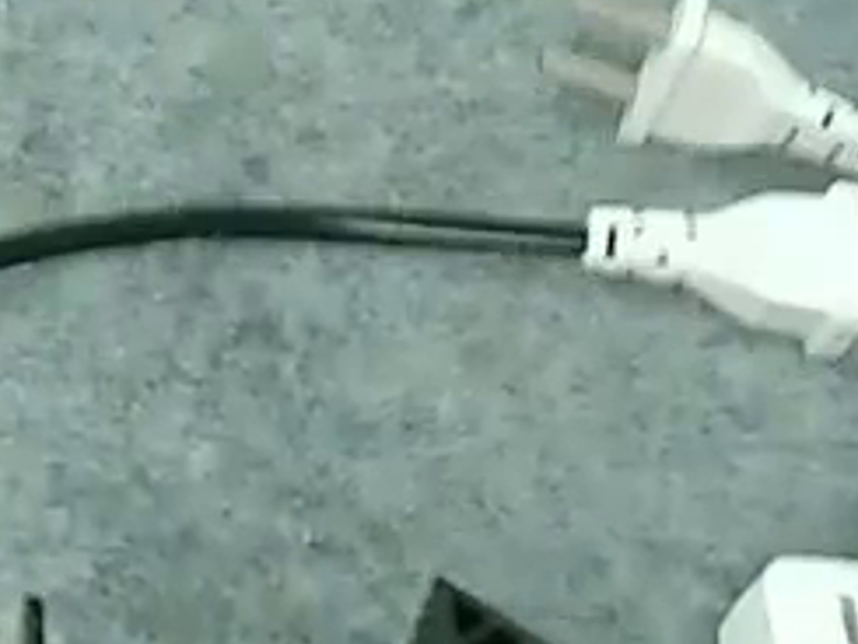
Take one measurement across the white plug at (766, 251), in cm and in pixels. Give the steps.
Actual size ≈ 2.0 cm
Opposite edges: (761, 194), (775, 330)
Apparent size = √((775 − 761)² + (330 − 194)²) = 137 px
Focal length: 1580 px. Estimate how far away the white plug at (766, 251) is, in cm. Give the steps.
Depth = focal length × actual size / apparent size = 1580 × 2.0 / 137 = 23.1 cm
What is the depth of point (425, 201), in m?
0.24
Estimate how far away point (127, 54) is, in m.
0.26
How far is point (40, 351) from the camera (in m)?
0.22
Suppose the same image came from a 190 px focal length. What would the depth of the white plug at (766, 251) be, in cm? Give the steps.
Depth = focal length × actual size / apparent size = 190 × 2.0 / 137 = 2.8 cm
